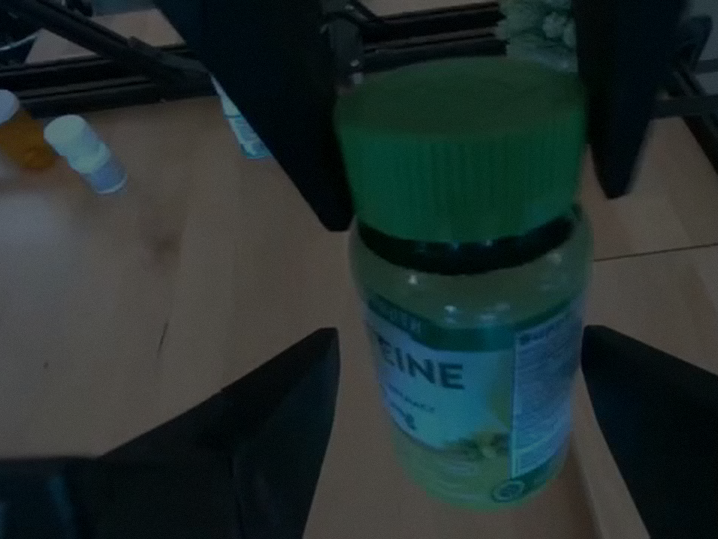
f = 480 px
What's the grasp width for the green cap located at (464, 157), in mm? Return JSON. {"estimate_mm": 38}
